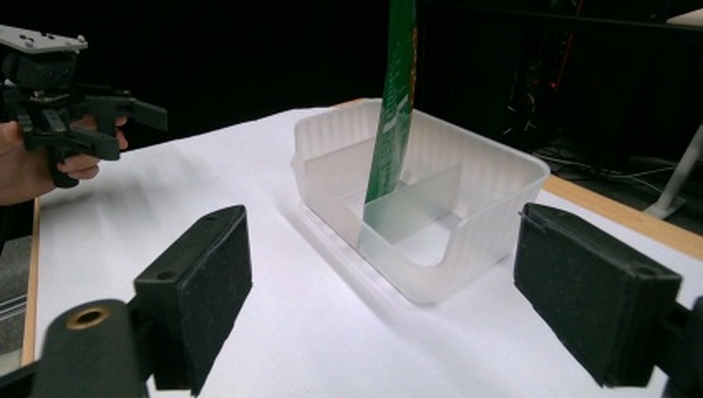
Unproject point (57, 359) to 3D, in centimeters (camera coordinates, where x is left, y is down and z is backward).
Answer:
(4.1, 2.2, -4.9)

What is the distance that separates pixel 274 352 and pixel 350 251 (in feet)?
0.401

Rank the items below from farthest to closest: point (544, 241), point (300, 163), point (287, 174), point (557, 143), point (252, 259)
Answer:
point (557, 143), point (287, 174), point (300, 163), point (252, 259), point (544, 241)

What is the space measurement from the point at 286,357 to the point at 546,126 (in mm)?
2156

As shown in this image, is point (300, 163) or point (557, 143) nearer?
point (300, 163)

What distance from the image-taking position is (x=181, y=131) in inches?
50.62

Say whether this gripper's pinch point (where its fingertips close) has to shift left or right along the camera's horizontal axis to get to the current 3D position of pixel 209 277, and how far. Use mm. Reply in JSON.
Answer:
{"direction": "left", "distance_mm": 37}

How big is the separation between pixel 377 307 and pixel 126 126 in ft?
3.948

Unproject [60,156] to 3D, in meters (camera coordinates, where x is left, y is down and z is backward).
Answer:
(0.307, -0.044, -0.378)

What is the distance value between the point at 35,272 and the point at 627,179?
2.136 meters

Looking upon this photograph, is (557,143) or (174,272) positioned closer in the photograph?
(174,272)

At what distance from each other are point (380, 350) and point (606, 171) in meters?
1.924

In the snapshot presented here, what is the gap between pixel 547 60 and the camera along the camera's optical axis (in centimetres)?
185.3

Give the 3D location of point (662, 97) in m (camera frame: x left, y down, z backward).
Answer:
(-1.394, -0.455, -1.602)

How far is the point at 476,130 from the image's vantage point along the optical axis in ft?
5.937

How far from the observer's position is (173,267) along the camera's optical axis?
0.066 meters

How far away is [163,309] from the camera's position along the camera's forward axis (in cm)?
6.3

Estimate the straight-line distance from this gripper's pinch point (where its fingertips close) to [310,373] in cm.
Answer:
18.6

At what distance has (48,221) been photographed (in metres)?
0.401

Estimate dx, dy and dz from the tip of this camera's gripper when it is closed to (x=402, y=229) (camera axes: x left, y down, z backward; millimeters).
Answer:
(-42, 24, -243)

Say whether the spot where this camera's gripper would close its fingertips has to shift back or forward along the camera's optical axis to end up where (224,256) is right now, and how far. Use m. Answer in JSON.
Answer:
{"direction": "back", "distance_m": 0.033}

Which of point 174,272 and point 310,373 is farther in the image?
point 310,373

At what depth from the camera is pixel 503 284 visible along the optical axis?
31.4 cm

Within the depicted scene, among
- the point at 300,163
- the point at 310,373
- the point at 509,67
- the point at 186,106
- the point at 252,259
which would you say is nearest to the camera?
the point at 310,373

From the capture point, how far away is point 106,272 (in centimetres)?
33.6

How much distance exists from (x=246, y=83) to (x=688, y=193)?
1.977 meters

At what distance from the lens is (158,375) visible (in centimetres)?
6.7
